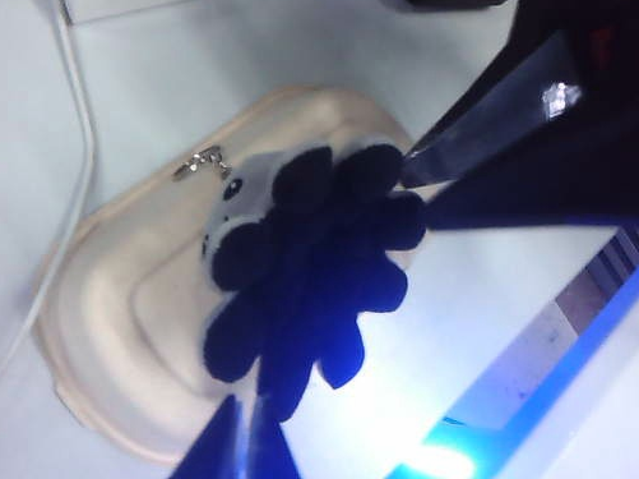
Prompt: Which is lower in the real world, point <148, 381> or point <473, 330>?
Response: point <473, 330>

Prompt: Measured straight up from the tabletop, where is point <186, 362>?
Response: 2.0 inches

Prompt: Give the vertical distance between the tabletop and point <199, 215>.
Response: 1.9 inches

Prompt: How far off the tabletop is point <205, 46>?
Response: 0.0 inches

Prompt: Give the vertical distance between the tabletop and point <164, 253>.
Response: 1.9 inches

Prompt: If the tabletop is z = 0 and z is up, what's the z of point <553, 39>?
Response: 5.0 inches

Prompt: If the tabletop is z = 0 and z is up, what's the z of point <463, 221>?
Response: 4.6 inches

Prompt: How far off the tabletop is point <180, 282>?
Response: 1.9 inches

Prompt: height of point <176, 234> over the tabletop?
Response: 1.9 inches

